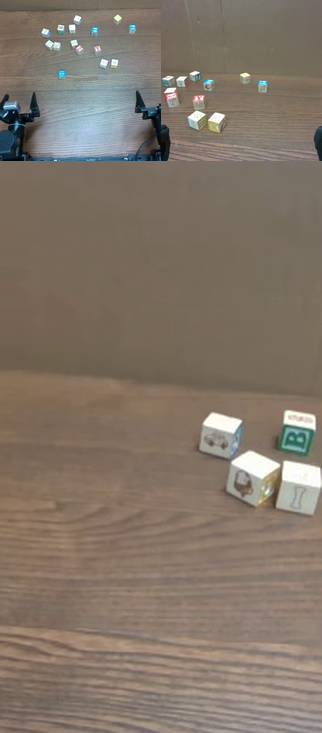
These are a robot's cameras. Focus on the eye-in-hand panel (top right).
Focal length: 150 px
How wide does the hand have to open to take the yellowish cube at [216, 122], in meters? Around 0.045 m, I'd say.
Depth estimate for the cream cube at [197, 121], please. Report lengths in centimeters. Roughly 32.9 cm from the viewpoint.
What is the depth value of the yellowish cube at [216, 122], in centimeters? The camera is 32.2 cm from the yellowish cube at [216, 122].
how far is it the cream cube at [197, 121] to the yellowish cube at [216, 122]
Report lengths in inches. It comes to 1.8 in.
